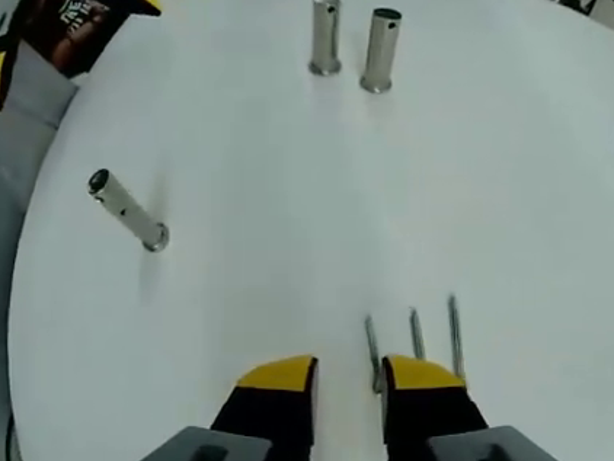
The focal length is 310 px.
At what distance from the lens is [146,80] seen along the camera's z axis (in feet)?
0.789

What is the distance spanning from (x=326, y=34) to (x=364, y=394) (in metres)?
0.227

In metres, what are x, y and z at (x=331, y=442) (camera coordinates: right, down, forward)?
(0.009, 0.099, 0.120)

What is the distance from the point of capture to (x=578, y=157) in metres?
0.182

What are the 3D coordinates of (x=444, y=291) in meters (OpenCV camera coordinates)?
(0.071, 0.032, 0.147)

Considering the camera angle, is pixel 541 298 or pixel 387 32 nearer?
pixel 541 298

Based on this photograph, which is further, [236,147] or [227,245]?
[236,147]

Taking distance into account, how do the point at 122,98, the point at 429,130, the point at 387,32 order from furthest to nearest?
the point at 122,98 > the point at 429,130 > the point at 387,32

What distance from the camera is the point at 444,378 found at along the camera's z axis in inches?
3.26

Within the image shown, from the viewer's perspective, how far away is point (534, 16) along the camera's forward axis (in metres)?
0.309

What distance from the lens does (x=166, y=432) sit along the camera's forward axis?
0.123m

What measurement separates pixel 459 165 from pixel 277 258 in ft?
0.422

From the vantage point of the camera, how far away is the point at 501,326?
0.447 feet

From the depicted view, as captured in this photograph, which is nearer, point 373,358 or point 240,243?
point 373,358

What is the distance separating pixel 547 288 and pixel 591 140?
181 millimetres

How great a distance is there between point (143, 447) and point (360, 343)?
0.132 metres

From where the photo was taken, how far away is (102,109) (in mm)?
230

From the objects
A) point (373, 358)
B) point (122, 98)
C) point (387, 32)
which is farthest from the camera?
point (122, 98)

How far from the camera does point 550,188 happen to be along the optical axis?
17.0cm

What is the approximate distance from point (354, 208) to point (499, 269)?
0.092 m

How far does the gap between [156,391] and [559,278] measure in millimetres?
241

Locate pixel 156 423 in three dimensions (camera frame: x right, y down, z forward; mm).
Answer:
(-81, 101, 125)

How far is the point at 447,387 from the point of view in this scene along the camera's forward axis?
7.9 cm
